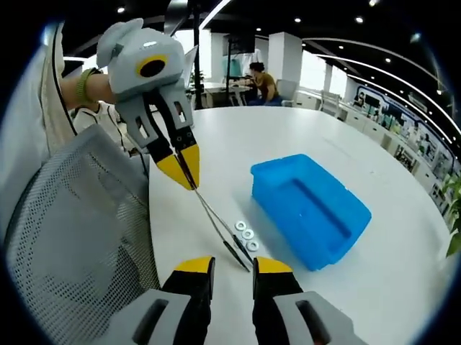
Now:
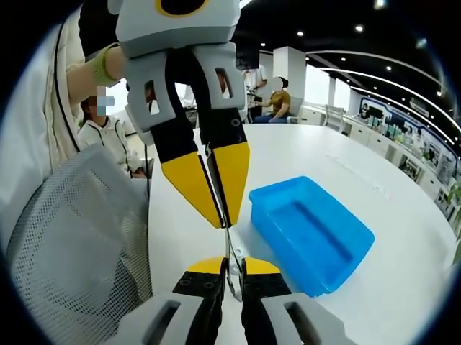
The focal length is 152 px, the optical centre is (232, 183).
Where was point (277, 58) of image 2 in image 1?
[273, 43]
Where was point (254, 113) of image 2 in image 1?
[248, 96]
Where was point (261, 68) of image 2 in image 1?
[257, 52]
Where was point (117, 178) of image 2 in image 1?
[114, 159]
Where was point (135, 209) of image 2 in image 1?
[134, 189]
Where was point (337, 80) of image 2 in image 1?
[334, 67]
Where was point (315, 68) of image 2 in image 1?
[311, 54]
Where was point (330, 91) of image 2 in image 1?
[326, 77]
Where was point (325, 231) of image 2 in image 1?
[324, 208]
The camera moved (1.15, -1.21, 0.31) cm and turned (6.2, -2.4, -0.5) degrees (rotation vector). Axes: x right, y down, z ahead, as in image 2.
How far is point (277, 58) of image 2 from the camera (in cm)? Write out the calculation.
Match in image 1: (273, 43)
Lens distortion: too large to triangulate
Depth by eye ≈ 281.4 cm
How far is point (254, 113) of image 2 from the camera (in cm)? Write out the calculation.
Match in image 1: (248, 96)
Lens distortion: too large to triangulate
Depth by eye ≈ 225.0 cm
